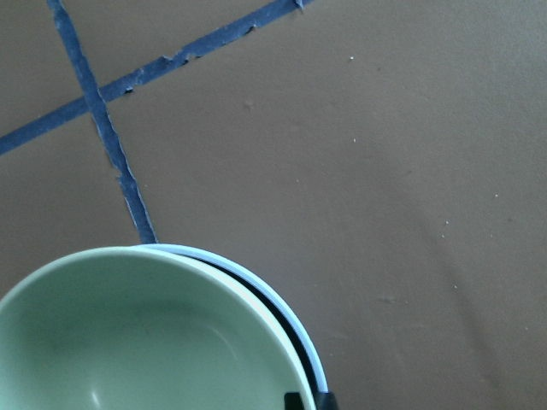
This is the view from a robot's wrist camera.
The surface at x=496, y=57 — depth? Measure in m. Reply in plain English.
The surface at x=496, y=57 has a depth from the camera of 0.200 metres.
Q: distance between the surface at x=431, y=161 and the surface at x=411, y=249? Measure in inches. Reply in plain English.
The distance separating the surface at x=431, y=161 and the surface at x=411, y=249 is roughly 1.8 inches.
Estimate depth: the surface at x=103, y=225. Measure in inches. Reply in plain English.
The camera is separated from the surface at x=103, y=225 by 8.9 inches.
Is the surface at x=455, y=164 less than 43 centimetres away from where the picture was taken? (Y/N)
Y
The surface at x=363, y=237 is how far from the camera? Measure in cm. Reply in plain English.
The camera sees the surface at x=363, y=237 at a depth of 20.7 centimetres.
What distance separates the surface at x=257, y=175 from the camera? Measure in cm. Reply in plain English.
The surface at x=257, y=175 appears at a camera distance of 21.5 centimetres.
